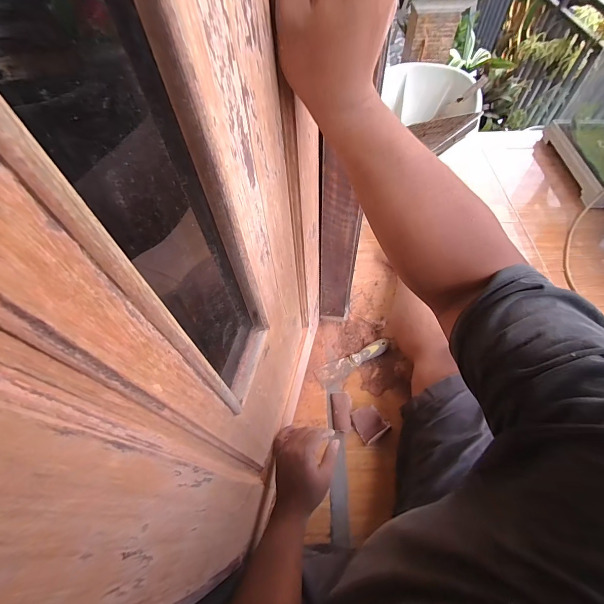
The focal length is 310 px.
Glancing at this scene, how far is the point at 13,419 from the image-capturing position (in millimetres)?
91

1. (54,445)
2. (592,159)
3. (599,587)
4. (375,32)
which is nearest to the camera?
(54,445)

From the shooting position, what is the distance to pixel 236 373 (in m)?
0.32

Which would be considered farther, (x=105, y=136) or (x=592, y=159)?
(x=592, y=159)

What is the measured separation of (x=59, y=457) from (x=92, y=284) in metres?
0.06

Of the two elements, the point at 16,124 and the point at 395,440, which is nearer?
the point at 16,124

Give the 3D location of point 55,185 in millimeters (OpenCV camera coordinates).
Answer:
(-70, -33, 89)

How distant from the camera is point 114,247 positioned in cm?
11.5

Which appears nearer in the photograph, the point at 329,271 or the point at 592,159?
the point at 329,271

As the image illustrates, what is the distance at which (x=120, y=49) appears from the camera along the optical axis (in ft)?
0.40

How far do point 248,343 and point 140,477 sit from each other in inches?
7.23

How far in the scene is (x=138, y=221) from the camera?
146 mm

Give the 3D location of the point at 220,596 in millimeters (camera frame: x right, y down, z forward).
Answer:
(-101, 367, 391)

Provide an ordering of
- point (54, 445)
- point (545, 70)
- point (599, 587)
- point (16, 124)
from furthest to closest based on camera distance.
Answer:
point (545, 70) → point (599, 587) → point (54, 445) → point (16, 124)

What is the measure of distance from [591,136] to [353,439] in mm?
1355

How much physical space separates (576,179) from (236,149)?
4.129 feet

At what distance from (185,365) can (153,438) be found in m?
0.04

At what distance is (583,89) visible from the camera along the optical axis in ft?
5.56

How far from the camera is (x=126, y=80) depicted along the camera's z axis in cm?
12.7

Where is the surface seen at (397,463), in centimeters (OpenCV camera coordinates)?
(18.4, 31.2, 60.7)

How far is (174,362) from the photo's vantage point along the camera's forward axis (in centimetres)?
17.9

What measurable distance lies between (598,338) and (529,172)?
4.346 ft

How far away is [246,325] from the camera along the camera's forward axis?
332 millimetres
